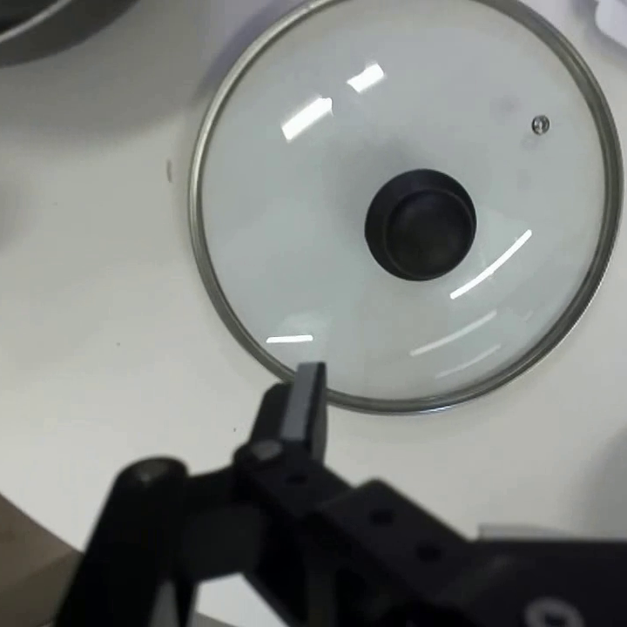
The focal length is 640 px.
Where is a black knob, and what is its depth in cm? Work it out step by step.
Position in the image: (422, 223)
Edge pixels: (382, 187), (458, 263)
Size in the image = √((458 − 382)² + (263 − 187)²) = 107 px
Physical size ≈ 5.8 cm
Distance from the camera = focal length × physical size ÷ size in the image = 640 × 5.8 ÷ 107 = 34.7 cm
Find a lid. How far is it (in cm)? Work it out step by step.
Position in the image: (407, 159)
Edge pixels: (191, 206), (620, 206)
Size in the image = 620 − 191 = 429 px
Physical size ≈ 24.3 cm
Distance from the camera = focal length × physical size ÷ size in the image = 640 × 24.3 ÷ 429 = 36.3 cm
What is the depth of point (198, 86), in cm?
34.0
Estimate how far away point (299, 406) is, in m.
0.134
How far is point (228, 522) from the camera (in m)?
0.110
